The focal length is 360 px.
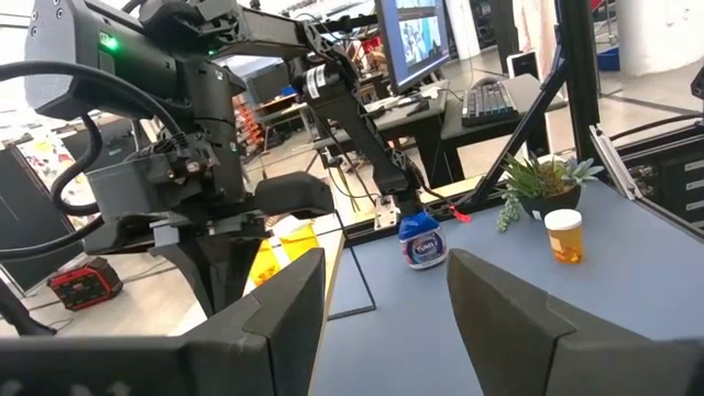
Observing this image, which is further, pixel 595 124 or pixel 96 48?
pixel 595 124

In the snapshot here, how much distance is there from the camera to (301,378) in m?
0.078

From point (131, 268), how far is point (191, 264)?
162.81 inches

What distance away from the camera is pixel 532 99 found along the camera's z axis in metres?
1.054

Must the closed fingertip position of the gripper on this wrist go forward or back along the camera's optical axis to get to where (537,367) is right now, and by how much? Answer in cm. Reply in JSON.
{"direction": "back", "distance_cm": 4.7}

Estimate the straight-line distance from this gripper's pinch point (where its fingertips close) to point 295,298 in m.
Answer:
0.044

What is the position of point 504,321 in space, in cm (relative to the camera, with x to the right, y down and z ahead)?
(3.1, 2.5, 7.3)

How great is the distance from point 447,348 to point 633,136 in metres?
0.628

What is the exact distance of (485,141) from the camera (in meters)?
1.076

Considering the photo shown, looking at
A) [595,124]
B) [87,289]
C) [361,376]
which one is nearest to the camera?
[361,376]

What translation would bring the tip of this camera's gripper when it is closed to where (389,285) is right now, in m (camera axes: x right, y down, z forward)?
(0.049, 0.123, 0.494)

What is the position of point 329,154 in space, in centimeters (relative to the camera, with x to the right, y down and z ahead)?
(-9.1, -16.6, 126.2)

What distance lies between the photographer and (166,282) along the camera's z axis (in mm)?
3133

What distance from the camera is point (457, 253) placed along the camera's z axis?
10.1cm

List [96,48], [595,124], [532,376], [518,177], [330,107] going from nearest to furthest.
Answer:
[532,376] → [96,48] → [330,107] → [518,177] → [595,124]

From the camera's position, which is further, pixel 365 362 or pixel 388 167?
pixel 388 167

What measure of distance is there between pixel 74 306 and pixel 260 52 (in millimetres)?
4002

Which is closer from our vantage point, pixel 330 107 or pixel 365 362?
pixel 365 362

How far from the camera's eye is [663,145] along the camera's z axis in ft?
2.155

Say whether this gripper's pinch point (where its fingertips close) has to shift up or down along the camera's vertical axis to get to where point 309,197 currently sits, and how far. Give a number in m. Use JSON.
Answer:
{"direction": "up", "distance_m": 0.022}

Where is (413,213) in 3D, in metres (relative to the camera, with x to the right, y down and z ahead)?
(0.118, 0.025, 0.729)

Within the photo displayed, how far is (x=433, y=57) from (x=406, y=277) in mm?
710

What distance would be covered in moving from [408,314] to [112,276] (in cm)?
364.4

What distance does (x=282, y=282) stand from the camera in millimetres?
79

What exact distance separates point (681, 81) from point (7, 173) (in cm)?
661.4

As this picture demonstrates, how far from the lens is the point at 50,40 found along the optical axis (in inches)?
8.00

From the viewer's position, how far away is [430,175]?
45.85 inches
